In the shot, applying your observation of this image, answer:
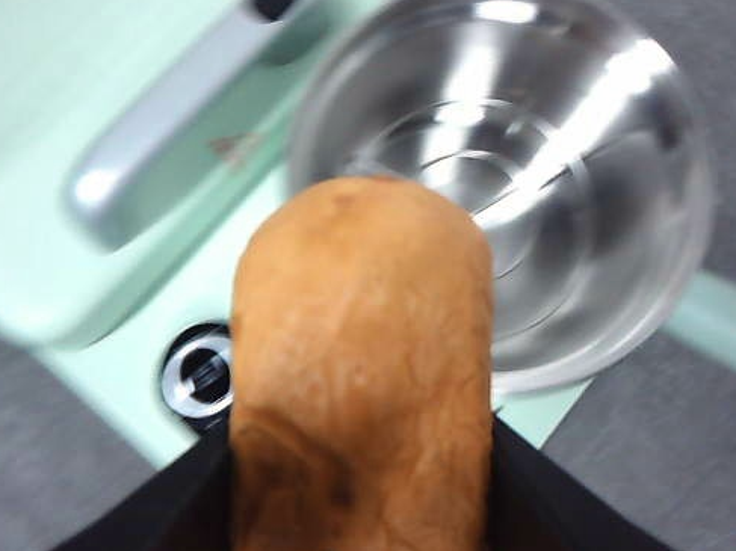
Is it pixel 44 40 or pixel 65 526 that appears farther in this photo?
pixel 65 526

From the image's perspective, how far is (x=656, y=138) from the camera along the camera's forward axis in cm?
25.5

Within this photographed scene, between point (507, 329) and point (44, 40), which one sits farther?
point (44, 40)

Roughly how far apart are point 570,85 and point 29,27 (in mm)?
234

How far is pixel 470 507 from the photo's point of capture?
105 millimetres

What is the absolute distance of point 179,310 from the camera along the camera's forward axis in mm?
313

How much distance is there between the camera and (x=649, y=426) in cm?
37.2

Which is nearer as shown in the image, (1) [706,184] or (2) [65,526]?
(1) [706,184]

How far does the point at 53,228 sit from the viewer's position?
0.283m

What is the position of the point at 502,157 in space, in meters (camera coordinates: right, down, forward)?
(0.059, -0.052, 0.301)

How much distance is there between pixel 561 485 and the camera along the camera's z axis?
95 mm

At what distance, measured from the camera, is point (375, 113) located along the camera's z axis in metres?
0.289

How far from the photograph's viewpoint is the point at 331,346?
0.103 metres

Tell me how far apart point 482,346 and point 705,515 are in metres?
0.319

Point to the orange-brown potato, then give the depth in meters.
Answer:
(360, 403), 0.102 meters

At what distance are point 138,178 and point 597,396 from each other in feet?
0.861

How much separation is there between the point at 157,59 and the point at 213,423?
16.3 centimetres

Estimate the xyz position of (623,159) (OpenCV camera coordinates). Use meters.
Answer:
(0.099, -0.045, 0.269)
